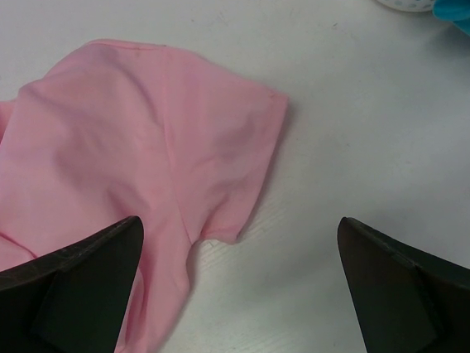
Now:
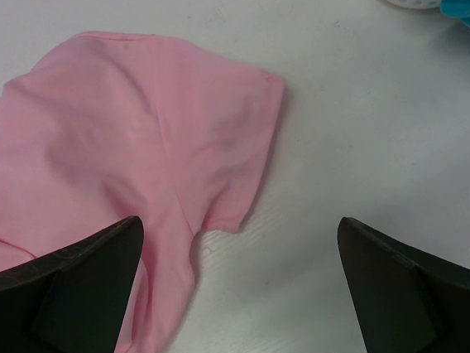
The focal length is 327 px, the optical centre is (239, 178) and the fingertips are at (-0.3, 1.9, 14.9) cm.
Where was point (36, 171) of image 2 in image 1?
[45, 174]
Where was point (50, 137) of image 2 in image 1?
[59, 141]
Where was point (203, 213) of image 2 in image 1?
[201, 223]
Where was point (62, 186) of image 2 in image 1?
[69, 189]
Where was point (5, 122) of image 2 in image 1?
[18, 124]
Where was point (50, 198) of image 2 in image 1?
[57, 200]
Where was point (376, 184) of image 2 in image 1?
[376, 187]
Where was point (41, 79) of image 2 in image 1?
[55, 85]
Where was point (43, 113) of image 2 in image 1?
[54, 118]
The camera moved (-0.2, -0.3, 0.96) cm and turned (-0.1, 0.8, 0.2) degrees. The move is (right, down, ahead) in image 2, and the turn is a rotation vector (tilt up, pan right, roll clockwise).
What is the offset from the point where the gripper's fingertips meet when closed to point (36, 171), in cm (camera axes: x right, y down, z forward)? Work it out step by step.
Same point in image 1: (45, 174)
Lens distortion: small
Corrected for the turn = (45, 174) rotated by (0.1, -0.8, -0.2) degrees = (39, 174)
Parallax in x = 39 − 36 = 3 px, too small to triangulate
Depth ≈ 26.7 cm
Right of the camera ≈ -16.8 cm
Down from the camera ≈ -0.6 cm
Offset = (right, down, depth) − fingertips = (-16.8, -0.6, 26.7) − (-0.3, 1.9, 14.9) = (-16.5, -2.5, 11.8) cm
Would the fingertips close on that exact spot? no
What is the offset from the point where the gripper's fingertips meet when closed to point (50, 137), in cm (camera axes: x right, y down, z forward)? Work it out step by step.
Same point in image 1: (59, 141)
Lens distortion: small
Corrected for the turn = (59, 141) rotated by (0.1, -0.8, -0.2) degrees = (53, 141)
Parallax in y = 141 − 137 = 4 px, too small to triangulate
Depth ≈ 27.3 cm
Right of the camera ≈ -16.0 cm
Down from the camera ≈ -3.5 cm
Offset = (right, down, depth) − fingertips = (-16.0, -3.5, 27.3) − (-0.3, 1.9, 14.9) = (-15.7, -5.4, 12.4) cm
Would the fingertips close on that exact spot? no
